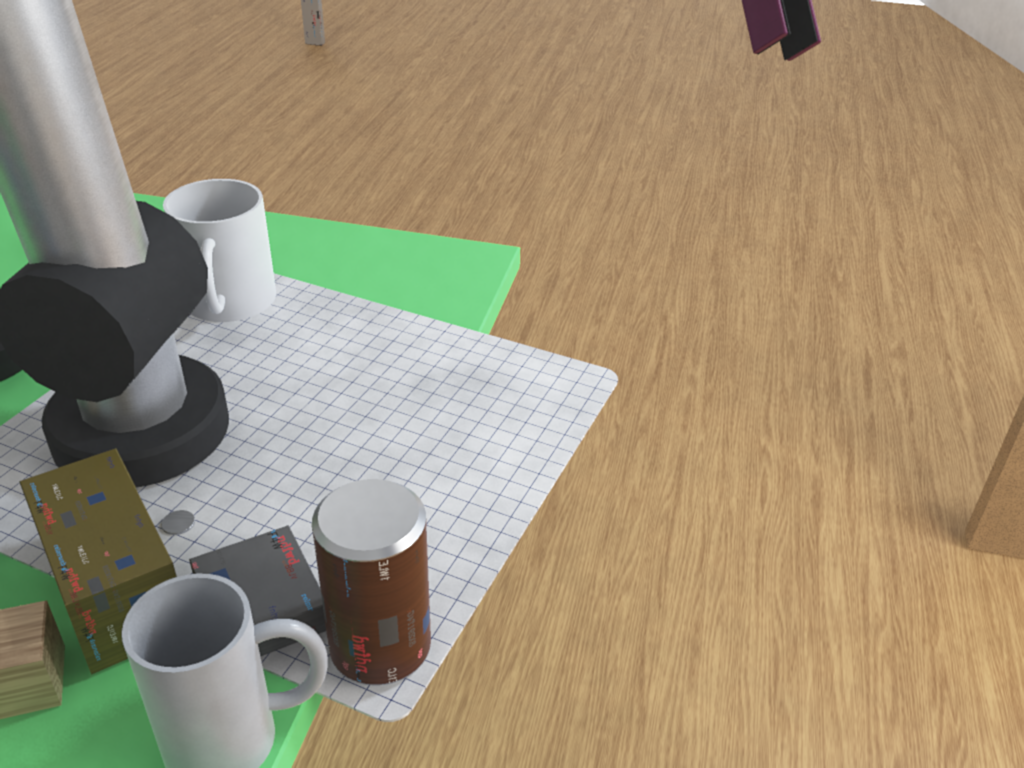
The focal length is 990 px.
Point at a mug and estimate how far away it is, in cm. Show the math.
Location: (220, 688)
Opposite edges: (142, 697), (320, 638)
Apparent size = sqrt((320 - 142)**2 + (697 - 638)**2) = 188 px
Physical size ~ 9.6 cm
Depth = focal length * physical size / apparent size = 990 * 9.6 / 188 = 50.6 cm
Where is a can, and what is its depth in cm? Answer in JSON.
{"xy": [374, 579], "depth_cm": 55.8}
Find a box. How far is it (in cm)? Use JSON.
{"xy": [97, 548], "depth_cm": 61.7}
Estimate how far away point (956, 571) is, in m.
1.779
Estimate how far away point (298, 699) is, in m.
0.581
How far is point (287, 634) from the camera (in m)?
0.544
